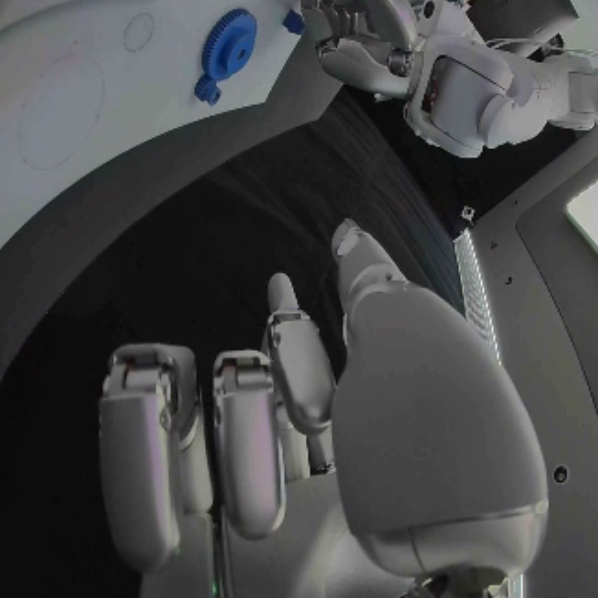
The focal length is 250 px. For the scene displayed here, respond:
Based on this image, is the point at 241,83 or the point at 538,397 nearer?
the point at 241,83

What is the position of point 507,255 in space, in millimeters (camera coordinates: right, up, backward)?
(2080, 409, -1926)

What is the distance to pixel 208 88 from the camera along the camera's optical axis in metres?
0.210

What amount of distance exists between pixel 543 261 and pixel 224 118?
2451 mm

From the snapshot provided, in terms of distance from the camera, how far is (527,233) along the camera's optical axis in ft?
5.756

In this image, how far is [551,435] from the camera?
0.858 meters

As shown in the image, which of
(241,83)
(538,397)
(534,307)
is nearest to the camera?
(241,83)

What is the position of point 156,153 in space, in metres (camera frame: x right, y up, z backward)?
(-0.161, 0.129, -0.241)

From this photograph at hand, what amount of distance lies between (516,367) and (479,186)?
6.594 feet

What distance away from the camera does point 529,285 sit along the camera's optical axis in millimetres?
1513

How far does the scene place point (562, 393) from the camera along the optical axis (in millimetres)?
900

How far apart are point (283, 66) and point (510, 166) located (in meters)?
3.248

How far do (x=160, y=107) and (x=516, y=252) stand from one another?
2790mm

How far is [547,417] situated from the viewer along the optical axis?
3.057ft

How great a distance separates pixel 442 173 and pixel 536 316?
182.6 centimetres

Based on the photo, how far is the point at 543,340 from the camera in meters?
1.180

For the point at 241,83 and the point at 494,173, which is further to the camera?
the point at 494,173

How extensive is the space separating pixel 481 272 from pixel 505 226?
1.889ft

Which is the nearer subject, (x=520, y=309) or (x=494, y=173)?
(x=520, y=309)

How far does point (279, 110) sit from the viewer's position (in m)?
0.463

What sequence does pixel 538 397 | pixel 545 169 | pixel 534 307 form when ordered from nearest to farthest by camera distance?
1. pixel 538 397
2. pixel 534 307
3. pixel 545 169

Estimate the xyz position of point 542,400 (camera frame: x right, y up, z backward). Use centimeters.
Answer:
(152.5, -49.9, -101.2)

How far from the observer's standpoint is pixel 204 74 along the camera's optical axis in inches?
8.04
